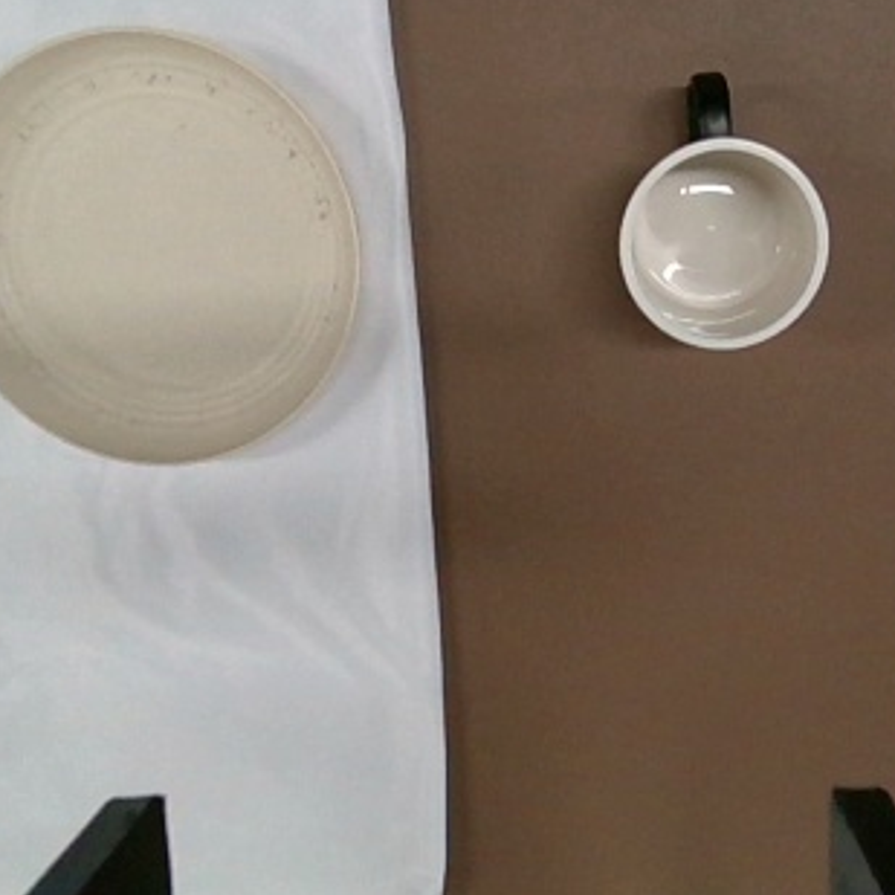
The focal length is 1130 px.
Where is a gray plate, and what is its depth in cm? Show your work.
Position in the image: (146, 244)
Endpoints: (1, 392), (292, 101)
Apparent size = √((292 − 1)² + (392 − 101)²) = 412 px
Real size ≈ 22.2 cm
Depth = focal length × real size ÷ apparent size = 1130 × 22.2 ÷ 412 = 60.9 cm
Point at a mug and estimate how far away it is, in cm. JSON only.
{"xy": [725, 244], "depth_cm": 59.3}
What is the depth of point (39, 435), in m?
0.631
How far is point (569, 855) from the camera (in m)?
0.683
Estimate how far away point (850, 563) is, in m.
0.634
